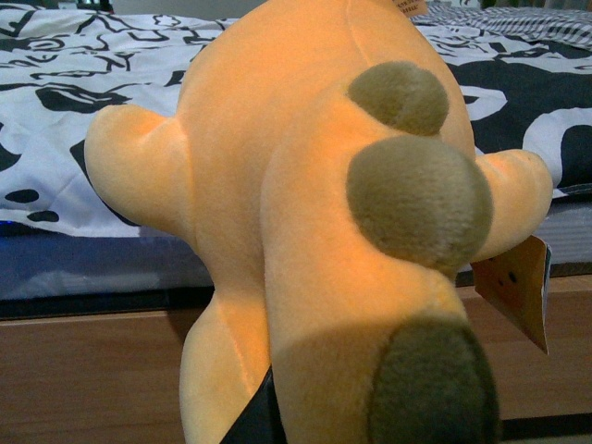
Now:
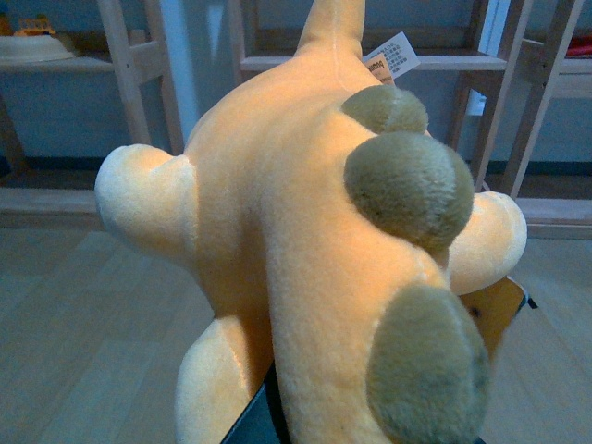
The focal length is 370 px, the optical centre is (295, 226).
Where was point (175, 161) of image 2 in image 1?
moved
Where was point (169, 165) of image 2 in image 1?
moved
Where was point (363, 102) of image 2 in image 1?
moved
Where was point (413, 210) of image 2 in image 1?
moved
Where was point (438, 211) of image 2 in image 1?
moved
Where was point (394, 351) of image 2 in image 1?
on the gripper
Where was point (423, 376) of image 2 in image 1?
on the gripper
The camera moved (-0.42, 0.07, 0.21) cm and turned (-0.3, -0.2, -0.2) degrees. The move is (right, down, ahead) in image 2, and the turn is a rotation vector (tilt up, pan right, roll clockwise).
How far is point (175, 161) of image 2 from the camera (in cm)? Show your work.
Same point in image 1: it moved, so can't triangulate
Depth by eye ≈ 12.8 cm
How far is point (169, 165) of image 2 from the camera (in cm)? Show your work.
Same point in image 1: it moved, so can't triangulate
Depth by eye ≈ 12.8 cm
